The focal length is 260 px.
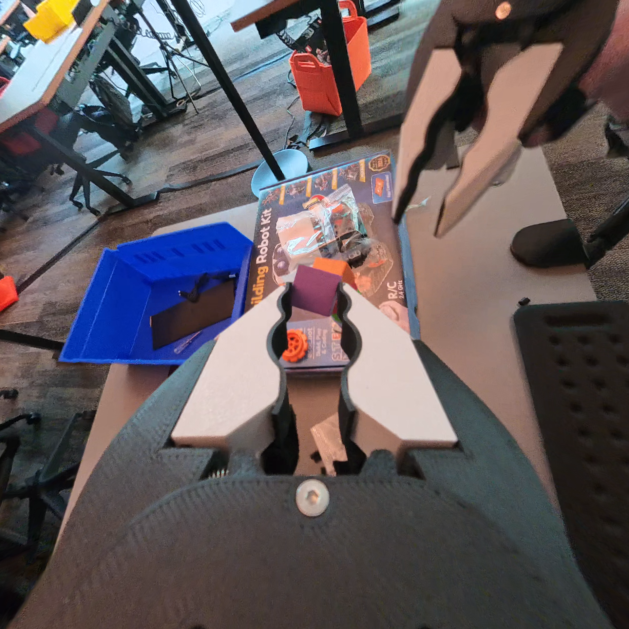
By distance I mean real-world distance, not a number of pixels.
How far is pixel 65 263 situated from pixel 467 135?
302.0 cm

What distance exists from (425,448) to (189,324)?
49.1cm

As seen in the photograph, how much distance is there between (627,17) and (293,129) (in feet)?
6.494

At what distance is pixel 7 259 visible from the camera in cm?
269.2

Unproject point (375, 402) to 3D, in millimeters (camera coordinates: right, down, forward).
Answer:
(17, 24, 72)

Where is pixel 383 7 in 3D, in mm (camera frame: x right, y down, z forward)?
(480, -2147, 1847)

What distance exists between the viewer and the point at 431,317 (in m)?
0.342

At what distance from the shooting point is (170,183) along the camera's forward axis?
6.803 feet

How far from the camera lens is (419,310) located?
35.1 centimetres

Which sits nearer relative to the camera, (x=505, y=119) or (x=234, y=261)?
(x=505, y=119)

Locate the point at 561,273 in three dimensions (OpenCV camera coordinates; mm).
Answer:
(288, -48, 308)

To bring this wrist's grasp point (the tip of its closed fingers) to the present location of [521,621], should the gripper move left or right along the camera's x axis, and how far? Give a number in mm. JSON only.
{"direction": "right", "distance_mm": 29}

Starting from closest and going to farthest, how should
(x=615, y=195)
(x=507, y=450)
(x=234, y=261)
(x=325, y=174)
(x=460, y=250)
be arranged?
(x=507, y=450) < (x=460, y=250) < (x=325, y=174) < (x=234, y=261) < (x=615, y=195)

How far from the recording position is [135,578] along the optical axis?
0.040 m

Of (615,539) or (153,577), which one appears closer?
(153,577)

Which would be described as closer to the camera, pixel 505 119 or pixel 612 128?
pixel 505 119

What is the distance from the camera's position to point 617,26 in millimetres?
137

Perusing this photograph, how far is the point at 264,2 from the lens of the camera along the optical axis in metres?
0.996

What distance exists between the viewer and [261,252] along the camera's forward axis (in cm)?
40.8

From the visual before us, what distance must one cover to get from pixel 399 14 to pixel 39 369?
3.450m

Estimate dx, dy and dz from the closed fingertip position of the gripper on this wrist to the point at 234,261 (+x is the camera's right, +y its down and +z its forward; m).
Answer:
(-0.144, -0.080, 0.323)

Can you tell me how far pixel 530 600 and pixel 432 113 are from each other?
0.220 meters

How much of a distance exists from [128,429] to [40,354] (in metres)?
2.676

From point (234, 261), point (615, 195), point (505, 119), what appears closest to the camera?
point (505, 119)

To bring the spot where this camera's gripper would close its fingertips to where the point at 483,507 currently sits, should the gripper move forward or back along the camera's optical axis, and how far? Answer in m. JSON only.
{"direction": "back", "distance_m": 0.100}

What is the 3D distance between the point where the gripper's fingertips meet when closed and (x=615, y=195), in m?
1.424

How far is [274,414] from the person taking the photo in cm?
7.0
